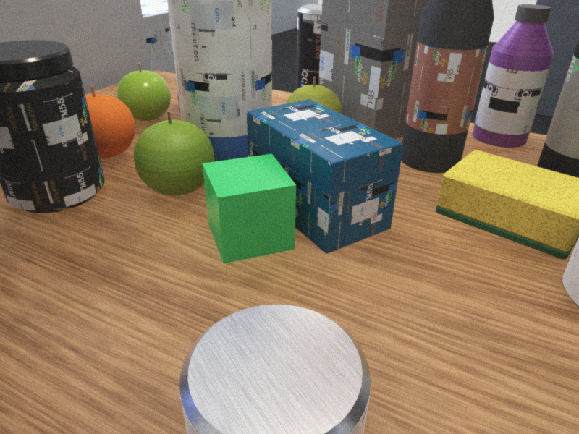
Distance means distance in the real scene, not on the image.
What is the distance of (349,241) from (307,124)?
9.6cm

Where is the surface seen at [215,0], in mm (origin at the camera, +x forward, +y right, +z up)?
(353, -57, 167)

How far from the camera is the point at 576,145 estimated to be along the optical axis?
377 millimetres

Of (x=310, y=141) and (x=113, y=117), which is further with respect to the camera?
(x=113, y=117)

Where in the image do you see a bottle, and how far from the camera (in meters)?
[514, 79], 0.463 meters

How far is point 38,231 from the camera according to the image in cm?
35.3

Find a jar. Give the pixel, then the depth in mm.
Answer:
[45,129], 338 mm

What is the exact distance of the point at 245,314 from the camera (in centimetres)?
23.0

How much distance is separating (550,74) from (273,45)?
232.2cm

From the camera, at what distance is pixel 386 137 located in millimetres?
329

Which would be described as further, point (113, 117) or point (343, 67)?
point (343, 67)

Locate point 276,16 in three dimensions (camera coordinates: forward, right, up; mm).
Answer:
(4393, -122, 1928)

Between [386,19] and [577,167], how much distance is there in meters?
0.213

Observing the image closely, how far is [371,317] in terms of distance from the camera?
0.278 m

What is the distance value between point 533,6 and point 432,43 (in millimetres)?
142

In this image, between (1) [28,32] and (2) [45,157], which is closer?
(2) [45,157]

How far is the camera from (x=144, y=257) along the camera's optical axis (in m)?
0.326

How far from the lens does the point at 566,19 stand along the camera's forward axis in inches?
90.35

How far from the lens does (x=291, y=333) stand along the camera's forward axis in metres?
0.220
